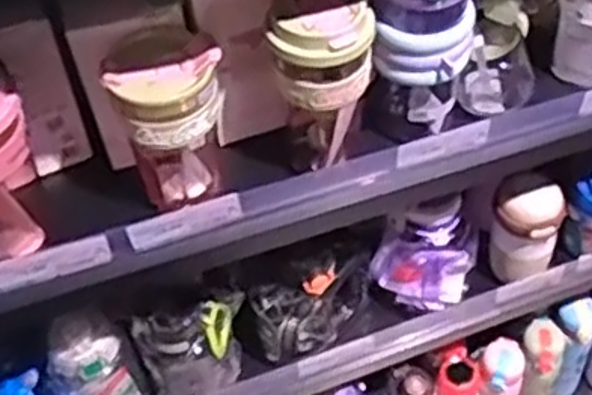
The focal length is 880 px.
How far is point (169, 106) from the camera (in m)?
0.715
